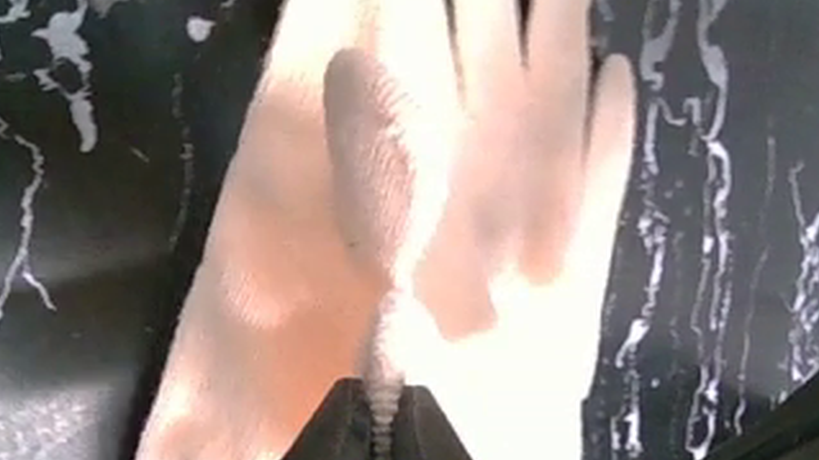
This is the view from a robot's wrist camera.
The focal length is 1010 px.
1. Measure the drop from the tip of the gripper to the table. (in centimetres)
8.2
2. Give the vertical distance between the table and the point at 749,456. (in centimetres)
9.9
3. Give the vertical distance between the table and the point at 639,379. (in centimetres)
0.0
